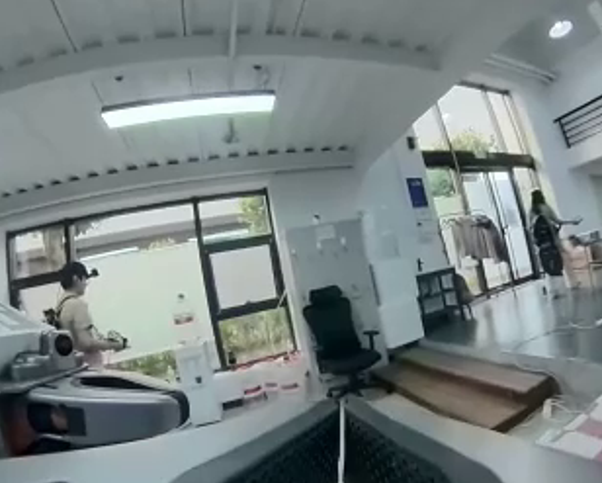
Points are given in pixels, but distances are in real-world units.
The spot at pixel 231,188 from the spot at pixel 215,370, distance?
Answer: ~227.5 centimeters
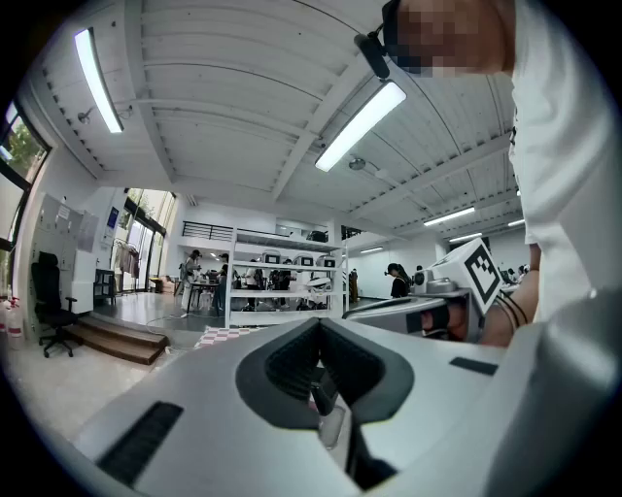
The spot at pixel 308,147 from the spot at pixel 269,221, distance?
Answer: ~709.7 centimeters
